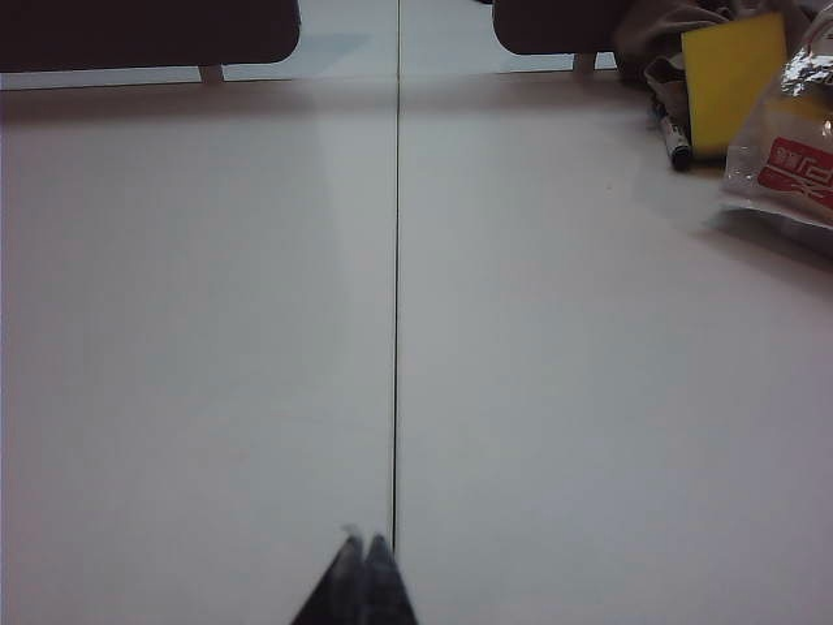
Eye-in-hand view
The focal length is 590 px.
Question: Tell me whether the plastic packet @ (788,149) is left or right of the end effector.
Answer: That's right.

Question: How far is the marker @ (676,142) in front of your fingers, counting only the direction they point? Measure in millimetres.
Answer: 400 millimetres from the fingertips.

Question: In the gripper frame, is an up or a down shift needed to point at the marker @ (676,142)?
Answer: You'd move down.

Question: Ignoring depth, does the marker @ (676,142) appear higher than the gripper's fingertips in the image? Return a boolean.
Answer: True.

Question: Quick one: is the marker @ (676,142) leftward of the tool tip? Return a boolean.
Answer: False

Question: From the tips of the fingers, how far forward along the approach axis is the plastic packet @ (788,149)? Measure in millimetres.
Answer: 285 millimetres in the pointing direction.

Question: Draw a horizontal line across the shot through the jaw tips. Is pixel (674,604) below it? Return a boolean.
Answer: True.

